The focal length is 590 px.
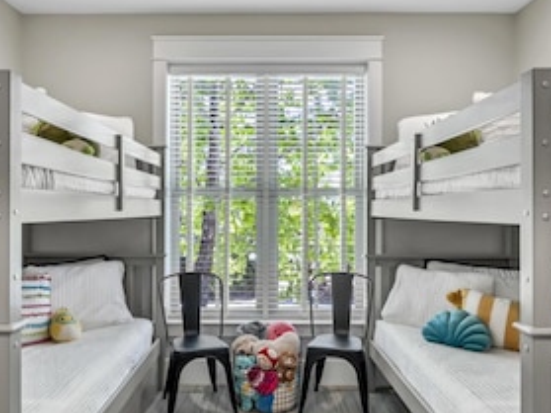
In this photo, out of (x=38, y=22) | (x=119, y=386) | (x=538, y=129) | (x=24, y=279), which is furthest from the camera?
(x=38, y=22)

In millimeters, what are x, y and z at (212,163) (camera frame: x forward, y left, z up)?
(3992, 436, 297)

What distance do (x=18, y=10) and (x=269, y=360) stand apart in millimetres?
2778

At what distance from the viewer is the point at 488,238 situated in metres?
3.88

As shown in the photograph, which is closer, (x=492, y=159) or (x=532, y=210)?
(x=532, y=210)

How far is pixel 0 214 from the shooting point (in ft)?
4.88

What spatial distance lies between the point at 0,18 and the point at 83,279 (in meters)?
1.71

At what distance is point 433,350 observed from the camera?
115 inches

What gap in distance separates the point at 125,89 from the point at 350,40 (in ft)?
5.07

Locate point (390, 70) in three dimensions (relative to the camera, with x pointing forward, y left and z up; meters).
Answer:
(3.96, -0.76, 0.92)

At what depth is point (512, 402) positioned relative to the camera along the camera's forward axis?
215cm

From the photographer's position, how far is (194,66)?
396cm

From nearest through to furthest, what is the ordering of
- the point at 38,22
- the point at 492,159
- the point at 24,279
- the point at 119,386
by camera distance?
the point at 492,159, the point at 119,386, the point at 24,279, the point at 38,22

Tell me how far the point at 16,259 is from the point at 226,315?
254cm

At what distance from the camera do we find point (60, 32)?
392cm

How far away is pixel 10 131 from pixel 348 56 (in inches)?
110

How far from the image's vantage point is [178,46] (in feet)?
12.8

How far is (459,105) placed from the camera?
3.98 m

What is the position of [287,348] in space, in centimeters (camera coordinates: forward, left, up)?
(346, -6, -83)

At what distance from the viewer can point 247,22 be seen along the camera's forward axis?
3927mm

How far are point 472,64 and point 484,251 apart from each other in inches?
49.4

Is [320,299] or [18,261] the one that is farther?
[320,299]

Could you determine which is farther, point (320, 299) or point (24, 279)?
point (320, 299)
